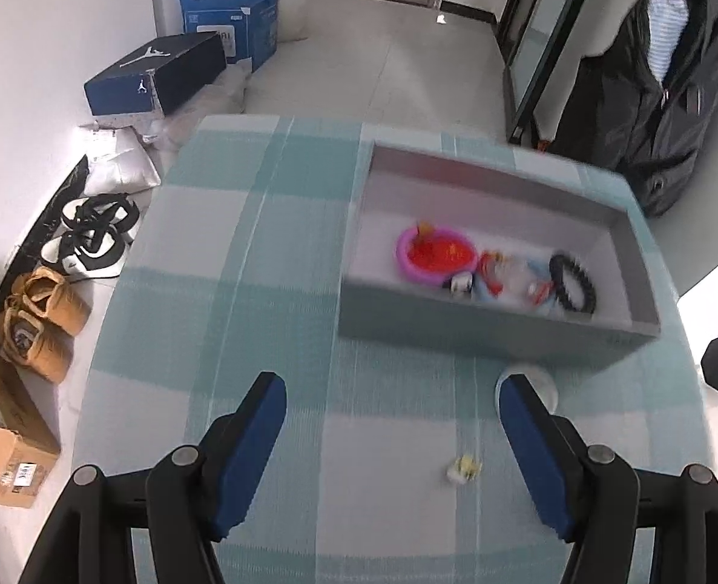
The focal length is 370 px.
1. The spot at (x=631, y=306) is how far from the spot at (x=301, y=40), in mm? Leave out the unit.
1602
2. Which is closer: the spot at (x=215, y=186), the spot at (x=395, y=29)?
spot at (x=215, y=186)
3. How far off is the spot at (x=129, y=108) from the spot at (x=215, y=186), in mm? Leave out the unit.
742
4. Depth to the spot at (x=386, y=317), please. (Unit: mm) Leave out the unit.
180
